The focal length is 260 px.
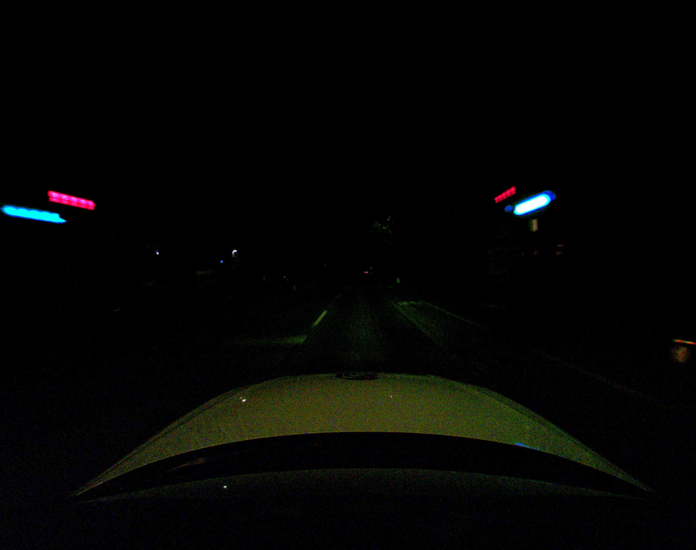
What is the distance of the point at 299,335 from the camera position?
20.8 ft

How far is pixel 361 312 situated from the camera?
10159mm

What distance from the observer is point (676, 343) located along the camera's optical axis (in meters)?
3.97

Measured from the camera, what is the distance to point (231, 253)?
2079 inches

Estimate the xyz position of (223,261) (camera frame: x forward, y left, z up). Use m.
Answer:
(48.63, 24.26, 2.29)

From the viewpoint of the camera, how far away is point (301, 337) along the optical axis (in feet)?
20.2

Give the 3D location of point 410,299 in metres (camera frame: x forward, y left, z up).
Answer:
(12.51, -2.76, -1.25)

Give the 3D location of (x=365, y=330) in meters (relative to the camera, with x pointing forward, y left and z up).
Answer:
(6.91, -0.33, -1.48)

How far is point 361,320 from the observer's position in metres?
8.27

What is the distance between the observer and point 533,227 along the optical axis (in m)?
27.2

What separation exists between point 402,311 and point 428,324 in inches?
103

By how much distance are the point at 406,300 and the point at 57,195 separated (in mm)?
11198

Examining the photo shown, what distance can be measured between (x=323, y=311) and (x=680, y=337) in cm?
877

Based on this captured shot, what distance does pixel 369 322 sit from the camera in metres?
7.85

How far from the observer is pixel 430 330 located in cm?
627
